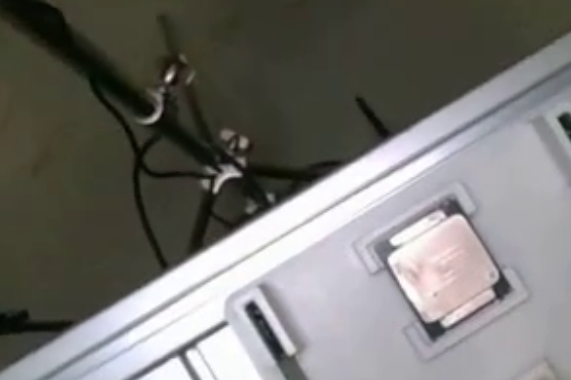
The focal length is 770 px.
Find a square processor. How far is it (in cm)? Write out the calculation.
Pixel: (445, 271)
Opposite edges: (413, 220), (472, 315)
Size in the image = √((472 - 413)² + (315 - 220)²) = 112 px
Real size ≈ 5.2 cm
Distance from the camera = focal length · real size / size in the image = 770 · 5.2 / 112 = 35.8 cm
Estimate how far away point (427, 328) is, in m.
0.360
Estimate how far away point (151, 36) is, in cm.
123.8
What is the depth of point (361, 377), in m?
0.367
